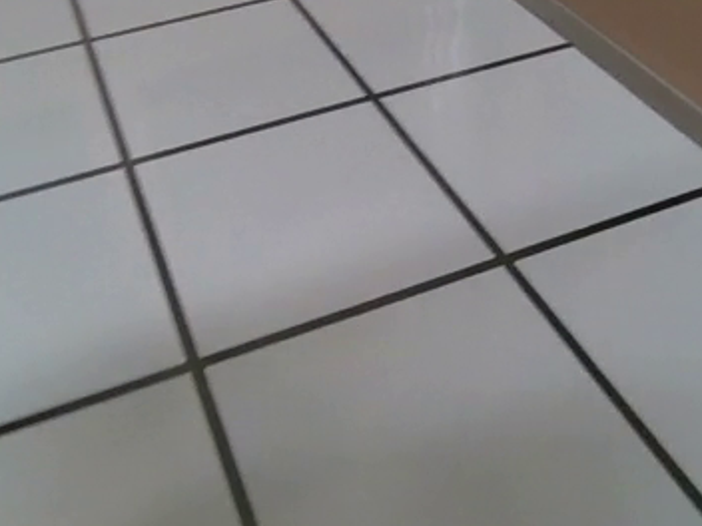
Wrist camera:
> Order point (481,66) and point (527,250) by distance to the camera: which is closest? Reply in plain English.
Depth-wise, of point (481,66) and point (527,250), the nearer is point (527,250).
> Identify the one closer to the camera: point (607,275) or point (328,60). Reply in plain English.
Of point (607,275) and point (328,60), the camera is closer to point (607,275).
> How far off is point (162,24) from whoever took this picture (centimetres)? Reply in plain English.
Point (162,24) has a depth from the camera of 36.4 cm.
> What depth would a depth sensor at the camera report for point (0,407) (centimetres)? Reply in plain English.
From the lens, point (0,407) is about 21.5 cm away.
